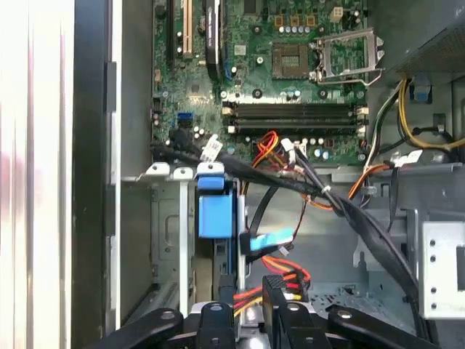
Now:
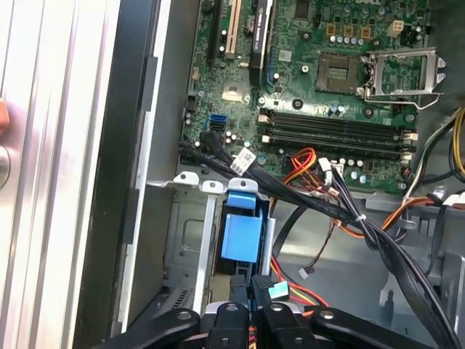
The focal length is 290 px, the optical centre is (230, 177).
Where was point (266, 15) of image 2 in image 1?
[215, 13]
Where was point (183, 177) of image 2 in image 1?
[154, 168]
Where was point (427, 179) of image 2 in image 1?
[383, 148]
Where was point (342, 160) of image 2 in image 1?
[304, 140]
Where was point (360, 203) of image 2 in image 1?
[326, 178]
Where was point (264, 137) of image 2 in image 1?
[229, 127]
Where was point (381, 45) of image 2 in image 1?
[326, 31]
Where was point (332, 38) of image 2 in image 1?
[281, 29]
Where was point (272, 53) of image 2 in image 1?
[228, 49]
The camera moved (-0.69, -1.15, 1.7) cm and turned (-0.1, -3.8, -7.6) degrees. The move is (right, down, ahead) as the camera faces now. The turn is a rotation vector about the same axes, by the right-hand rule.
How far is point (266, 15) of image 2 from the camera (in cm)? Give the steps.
Match in image 1: (215, 13)
Lens distortion: small
With the camera's turn undone = (215, 13) rotated by (0.1, 3.8, 7.6) degrees = (256, 13)
Parallax in x = 256 − 266 = -10 px
Pixels from centre = 256 − 230 = 26 px
Depth = (focal length × move right − pixels from centre × move ahead) ÷ parallax = (290 × (-0.69) − 26 × 1.7) ÷ (-10) = (-200.1 − 44.2) ÷ (-10) = -244.3 ÷ (-10) = 24.4 cm
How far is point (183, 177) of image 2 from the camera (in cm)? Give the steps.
Match in image 1: (154, 168)
Lens distortion: small
With the camera's turn undone = (154, 168) rotated by (0.1, 3.8, 7.6) degrees = (176, 159)
Parallax in y = 159 − 177 = -18 px
Pixels from centre = 159 − 177 = -18 px
Depth = (focal length × move down − pixels from centre × move ahead) ÷ parallax = (290 × (-1.15) − (-18) × 1.7) ÷ (-18) = (-333.5 − (-30.6)) ÷ (-18) = -302.9 ÷ (-18) = 16.8 cm
